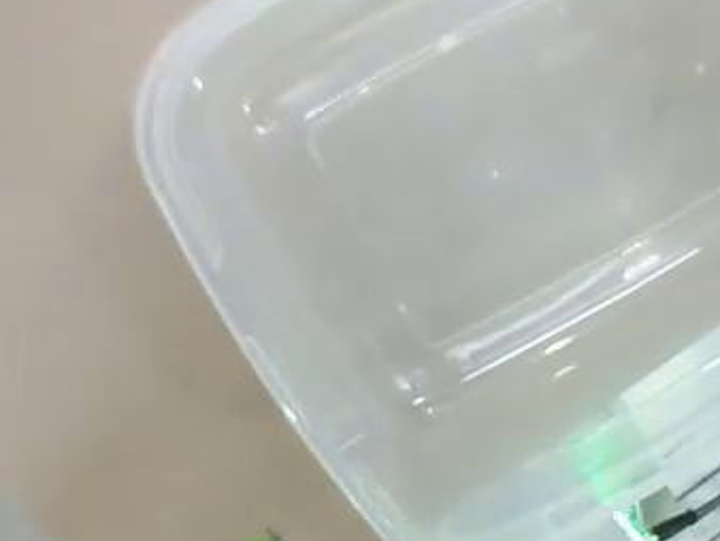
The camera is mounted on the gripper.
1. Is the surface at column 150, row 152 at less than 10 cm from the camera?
no
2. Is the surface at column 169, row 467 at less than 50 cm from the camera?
yes
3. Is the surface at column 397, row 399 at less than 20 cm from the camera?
no
